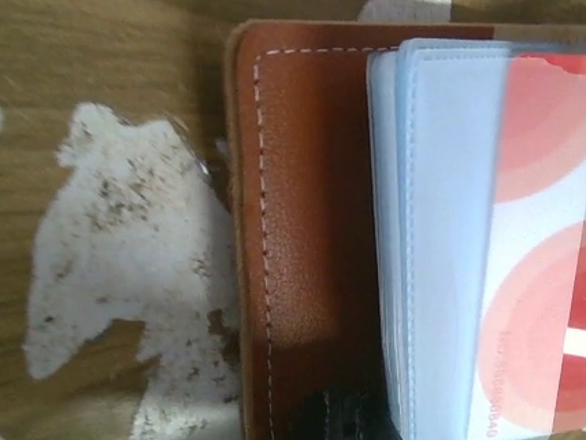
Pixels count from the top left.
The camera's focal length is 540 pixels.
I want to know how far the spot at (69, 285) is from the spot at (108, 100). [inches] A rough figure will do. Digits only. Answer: 1
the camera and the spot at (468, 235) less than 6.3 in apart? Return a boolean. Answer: true
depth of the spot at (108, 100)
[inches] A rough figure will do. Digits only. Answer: 3
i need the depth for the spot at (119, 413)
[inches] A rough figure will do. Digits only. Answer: 3
